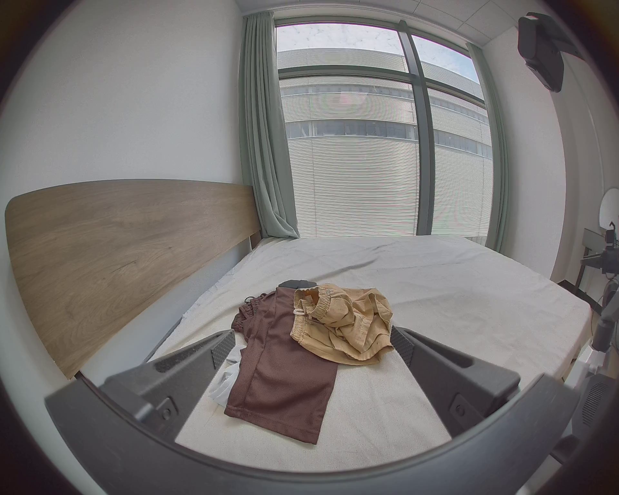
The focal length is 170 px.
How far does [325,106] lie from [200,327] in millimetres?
1789

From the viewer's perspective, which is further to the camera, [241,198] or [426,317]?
[241,198]

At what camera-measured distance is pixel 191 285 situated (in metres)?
0.610

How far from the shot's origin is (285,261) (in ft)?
3.100

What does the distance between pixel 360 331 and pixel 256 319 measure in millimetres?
279

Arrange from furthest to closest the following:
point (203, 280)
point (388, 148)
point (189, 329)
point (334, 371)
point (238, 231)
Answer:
point (388, 148) > point (238, 231) > point (203, 280) > point (189, 329) > point (334, 371)

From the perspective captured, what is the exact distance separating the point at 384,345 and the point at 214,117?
1.362 m

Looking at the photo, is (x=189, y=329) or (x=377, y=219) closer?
(x=189, y=329)

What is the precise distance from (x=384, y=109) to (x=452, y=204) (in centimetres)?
115.8

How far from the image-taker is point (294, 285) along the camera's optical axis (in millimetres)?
610

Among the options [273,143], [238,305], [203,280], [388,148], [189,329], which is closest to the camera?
[189,329]

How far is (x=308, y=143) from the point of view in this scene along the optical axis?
51.96 inches

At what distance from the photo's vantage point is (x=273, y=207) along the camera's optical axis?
1.333m

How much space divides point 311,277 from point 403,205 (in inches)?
51.13

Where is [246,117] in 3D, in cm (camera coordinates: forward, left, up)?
(110.3, 50.7, 106.8)

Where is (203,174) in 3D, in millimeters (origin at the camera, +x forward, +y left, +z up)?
(743, 548, 384)

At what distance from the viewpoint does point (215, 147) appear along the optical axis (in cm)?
83.5

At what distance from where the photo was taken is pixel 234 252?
3.412ft

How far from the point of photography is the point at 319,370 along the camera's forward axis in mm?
307

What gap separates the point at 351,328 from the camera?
0.398 m

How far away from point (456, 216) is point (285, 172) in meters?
1.758

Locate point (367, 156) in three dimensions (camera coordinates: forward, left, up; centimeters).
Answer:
(134.9, -52.9, 82.7)

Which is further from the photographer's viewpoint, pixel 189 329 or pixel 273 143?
pixel 273 143
